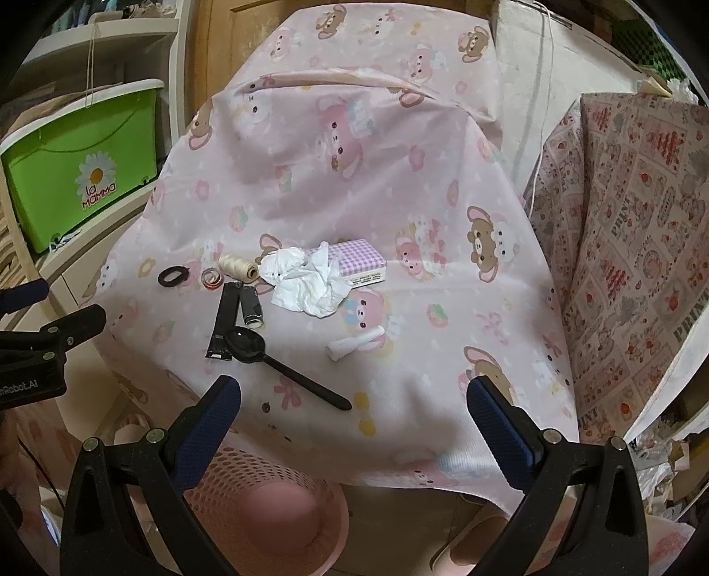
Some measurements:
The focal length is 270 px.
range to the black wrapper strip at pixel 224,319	8.9 inches
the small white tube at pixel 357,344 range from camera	8.7 inches
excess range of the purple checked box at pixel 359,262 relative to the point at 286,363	2.5 inches
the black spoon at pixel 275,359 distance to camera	7.9 inches
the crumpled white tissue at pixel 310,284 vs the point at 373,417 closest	the point at 373,417
